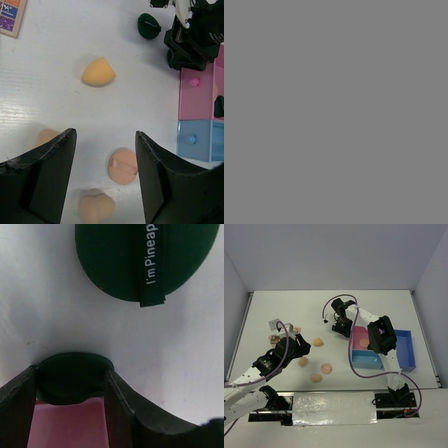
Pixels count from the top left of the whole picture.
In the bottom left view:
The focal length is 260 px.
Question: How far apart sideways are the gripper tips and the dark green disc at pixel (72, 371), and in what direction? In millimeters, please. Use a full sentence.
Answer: Compared with the fingertips, the dark green disc at pixel (72, 371) sits off to the side by 2 mm right.

